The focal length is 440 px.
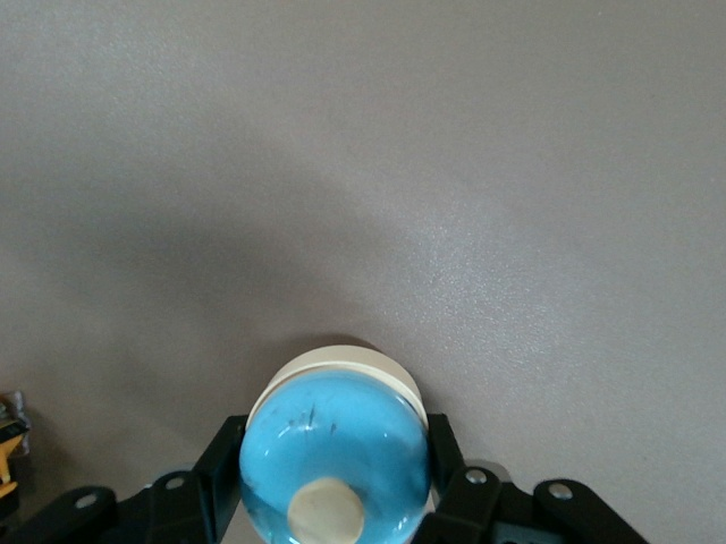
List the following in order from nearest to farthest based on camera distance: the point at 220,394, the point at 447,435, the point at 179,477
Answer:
the point at 179,477 < the point at 447,435 < the point at 220,394

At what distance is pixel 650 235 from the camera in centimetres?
16.5

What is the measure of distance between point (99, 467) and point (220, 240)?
0.093 m

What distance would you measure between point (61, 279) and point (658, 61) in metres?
0.231

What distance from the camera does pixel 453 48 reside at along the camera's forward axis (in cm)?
15.8

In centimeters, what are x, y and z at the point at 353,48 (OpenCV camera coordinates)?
(-0.4, -8.1, 15.6)

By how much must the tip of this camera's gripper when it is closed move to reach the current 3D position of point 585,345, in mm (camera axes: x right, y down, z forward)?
(94, -33, 2)

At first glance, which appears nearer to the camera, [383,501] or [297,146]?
[383,501]

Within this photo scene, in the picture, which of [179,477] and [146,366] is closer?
[179,477]

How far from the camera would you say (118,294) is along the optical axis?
0.507ft

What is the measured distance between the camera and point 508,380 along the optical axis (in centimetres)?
16.4

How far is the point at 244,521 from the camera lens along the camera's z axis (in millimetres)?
161

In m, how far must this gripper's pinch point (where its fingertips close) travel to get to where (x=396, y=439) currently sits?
0.046

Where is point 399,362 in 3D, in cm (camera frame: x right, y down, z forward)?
(1.3, 3.3, 16.2)

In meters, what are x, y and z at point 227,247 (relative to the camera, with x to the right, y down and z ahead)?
(-0.049, -0.009, 0.156)

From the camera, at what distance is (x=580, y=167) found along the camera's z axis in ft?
0.533

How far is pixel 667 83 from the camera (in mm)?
163

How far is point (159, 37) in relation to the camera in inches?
5.96

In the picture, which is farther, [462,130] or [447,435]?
[462,130]

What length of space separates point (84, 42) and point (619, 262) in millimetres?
208

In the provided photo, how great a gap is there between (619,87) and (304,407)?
160 mm

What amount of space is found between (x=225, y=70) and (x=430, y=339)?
121 mm

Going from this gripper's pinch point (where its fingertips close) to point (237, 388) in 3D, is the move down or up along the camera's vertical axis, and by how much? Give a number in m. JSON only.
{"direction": "up", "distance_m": 0.018}

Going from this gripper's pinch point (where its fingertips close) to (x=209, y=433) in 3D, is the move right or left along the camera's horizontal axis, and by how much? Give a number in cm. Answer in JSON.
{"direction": "left", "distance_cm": 4.6}

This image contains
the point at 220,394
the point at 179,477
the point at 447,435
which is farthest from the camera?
the point at 220,394

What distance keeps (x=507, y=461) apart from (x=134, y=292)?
0.495ft

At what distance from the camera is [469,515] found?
0.094m
